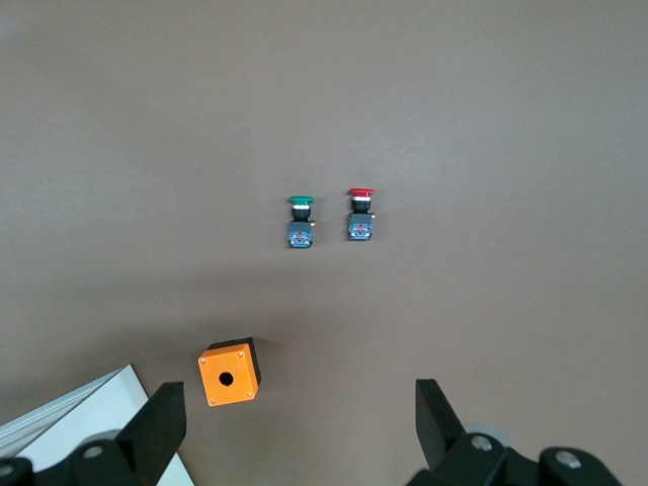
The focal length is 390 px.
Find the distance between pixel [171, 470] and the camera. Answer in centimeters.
It's roughly 63 cm from the lens.
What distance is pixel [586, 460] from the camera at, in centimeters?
Pixel [586, 460] sits about 9 cm away.
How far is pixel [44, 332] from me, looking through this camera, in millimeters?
It's about 652 mm away.
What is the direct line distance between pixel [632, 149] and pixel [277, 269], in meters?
The distance is about 0.58 m.
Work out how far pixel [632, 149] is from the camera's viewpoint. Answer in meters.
I'd estimate 0.59 m.
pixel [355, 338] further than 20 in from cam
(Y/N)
Y
